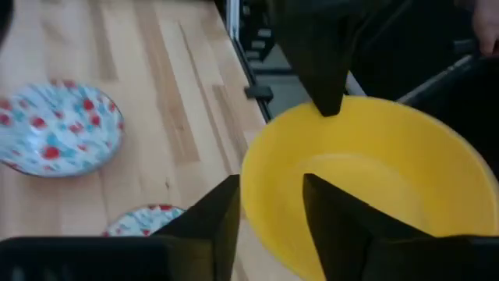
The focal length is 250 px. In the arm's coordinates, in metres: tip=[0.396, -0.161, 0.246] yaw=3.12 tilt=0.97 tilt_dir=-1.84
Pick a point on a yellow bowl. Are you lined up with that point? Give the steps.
Yellow bowl: at (385, 152)
Going straight down, the gripper lands at: (258, 202)
Error right in the image ≈ 0.081 m
Error up in the image ≈ 0.037 m
Image right, in the arm's axes = (cos(yaw), sin(yaw)) = (cos(3.12), sin(3.12)) = (-1.000, 0.022)
Image up, in the arm's axes = (-sin(yaw), cos(yaw)) = (-0.022, -1.000)
Move = error right × image right + error up × image up = 0.081 × (-1.000, 0.022) + 0.037 × (-0.022, -1.000) = (-0.082, -0.035) m
New position = tip + move = (0.396, -0.161) + (-0.082, -0.035) = (0.314, -0.196) m
Distance to move = √((-0.082)² + (-0.035)²) = 0.089 m
Lined up (within 0.02 m)? 0.089 ≥ 0.02, so no
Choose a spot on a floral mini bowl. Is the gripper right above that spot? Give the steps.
Floral mini bowl: at (61, 118)
Going straight down, the gripper lands at: (258, 202)
Error right in the image ≈ -0.187 m
Error up in the image ≈ 0.155 m
Image right, in the arm's axes = (cos(yaw), sin(yaw)) = (cos(3.12), sin(3.12)) = (-1.000, 0.022)
Image up, in the arm's axes = (-sin(yaw), cos(yaw)) = (-0.022, -1.000)
Move = error right × image right + error up × image up = -0.187 × (-1.000, 0.022) + 0.155 × (-0.022, -1.000) = (0.184, -0.159) m
New position = tip + move = (0.396, -0.161) + (0.184, -0.159) = (0.580, -0.320) m
Distance to move = √(0.184² + (-0.159)²) = 0.243 m
Lined up (within 0.02 m)? 0.243 ≥ 0.02, so no
